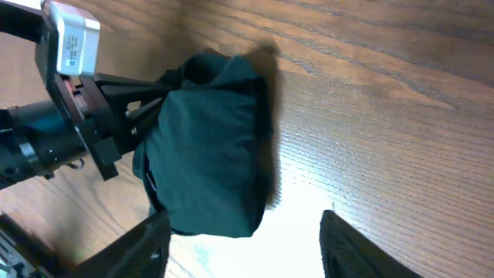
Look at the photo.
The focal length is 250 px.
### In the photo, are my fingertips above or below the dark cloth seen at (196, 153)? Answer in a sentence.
In the photo, the fingertips are below the dark cloth seen at (196, 153).

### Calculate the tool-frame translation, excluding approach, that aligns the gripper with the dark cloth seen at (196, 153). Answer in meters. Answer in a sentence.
You'd move 0.042 m to the left and 0.031 m down.

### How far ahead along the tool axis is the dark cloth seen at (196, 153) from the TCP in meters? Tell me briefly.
About 0.119 m, forward only.

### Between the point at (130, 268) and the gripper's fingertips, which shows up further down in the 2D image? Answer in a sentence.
In the 2D image, the point at (130, 268) appears further down.

